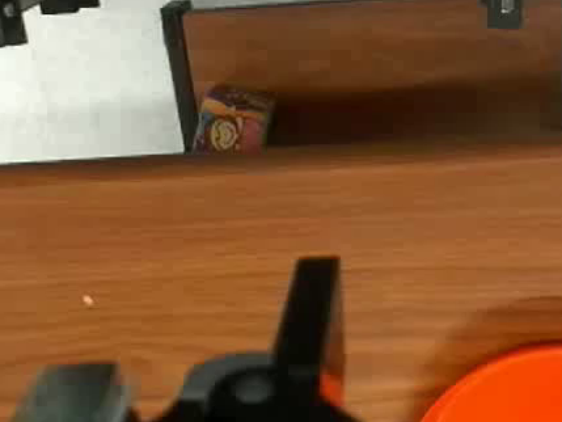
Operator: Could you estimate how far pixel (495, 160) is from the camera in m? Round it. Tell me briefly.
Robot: Relative to the camera, pixel (495, 160) sits at a depth of 0.50 meters.
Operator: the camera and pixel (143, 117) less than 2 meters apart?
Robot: Yes.
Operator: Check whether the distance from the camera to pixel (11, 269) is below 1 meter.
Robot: Yes.
